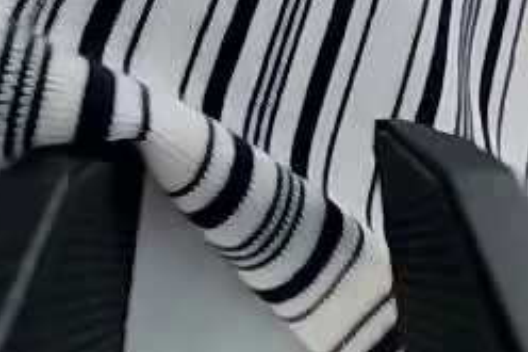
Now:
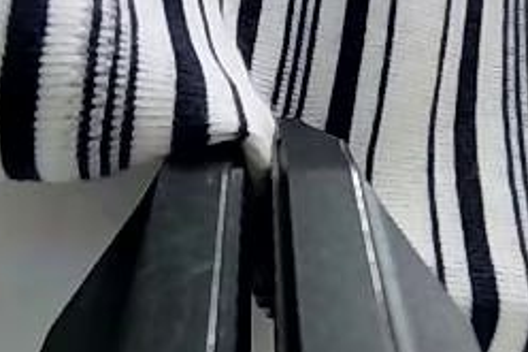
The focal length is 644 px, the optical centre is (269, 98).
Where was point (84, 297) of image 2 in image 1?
on the gripper
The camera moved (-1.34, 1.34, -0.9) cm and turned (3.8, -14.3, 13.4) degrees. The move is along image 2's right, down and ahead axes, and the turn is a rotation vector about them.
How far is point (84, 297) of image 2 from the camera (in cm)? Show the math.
Same point in image 1: it moves with the camera, so can't triangulate
Depth ≈ 6.3 cm
